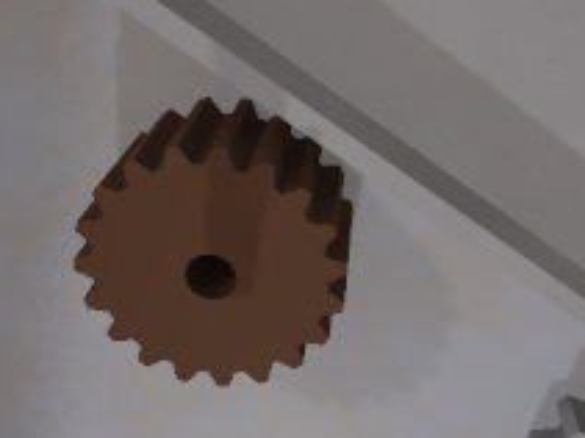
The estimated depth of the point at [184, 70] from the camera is 5 inches.
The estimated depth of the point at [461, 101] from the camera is 5 inches.
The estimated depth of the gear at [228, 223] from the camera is 5 inches.
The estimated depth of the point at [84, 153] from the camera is 6 inches.
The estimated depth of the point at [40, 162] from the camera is 6 inches.
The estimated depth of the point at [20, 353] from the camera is 6 inches.
